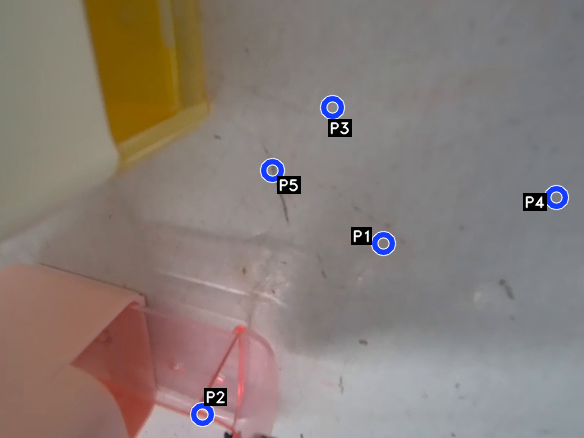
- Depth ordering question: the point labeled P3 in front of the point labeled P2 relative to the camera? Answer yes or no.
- Yes
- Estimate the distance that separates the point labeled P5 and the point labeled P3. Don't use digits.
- Two centimetres
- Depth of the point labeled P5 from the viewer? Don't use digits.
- Eight centimetres
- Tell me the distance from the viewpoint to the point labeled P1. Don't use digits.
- Eight centimetres
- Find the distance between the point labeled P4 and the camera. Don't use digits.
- Seven centimetres
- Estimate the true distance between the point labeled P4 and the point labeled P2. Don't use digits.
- Twelve centimetres
